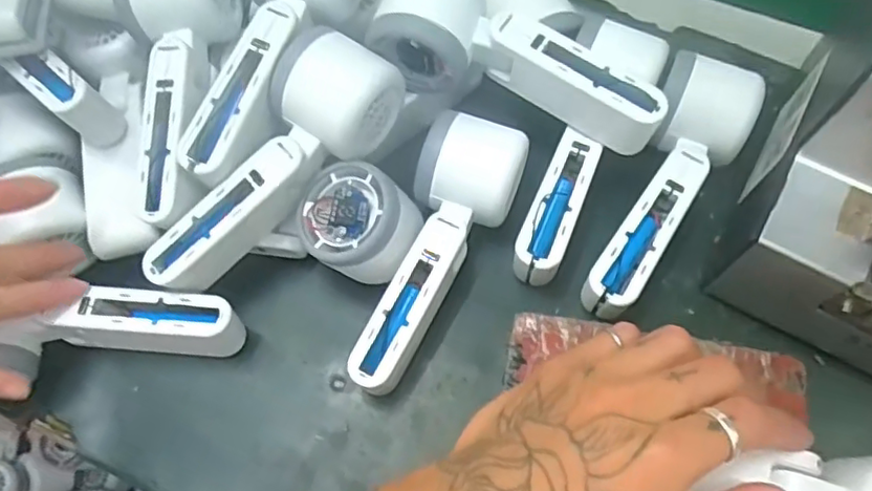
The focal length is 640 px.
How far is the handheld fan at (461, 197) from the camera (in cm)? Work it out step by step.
Endpoints: (482, 119), (385, 394)
Physical size ≈ 16.2 cm
Size in pixels = √((482 - 385)² + (394 - 119)²) = 292 px
Depth = focal length × physical size / size in pixels = 640 × 16.2 / 292 = 35.5 cm
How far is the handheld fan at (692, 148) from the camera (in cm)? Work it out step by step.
Endpoints: (716, 59), (610, 319)
Physical size ≈ 16.0 cm
Size in pixels = √((716 - 610)² + (319 - 59)²) = 281 px
Depth = focal length × physical size / size in pixels = 640 × 16.0 / 281 = 36.4 cm
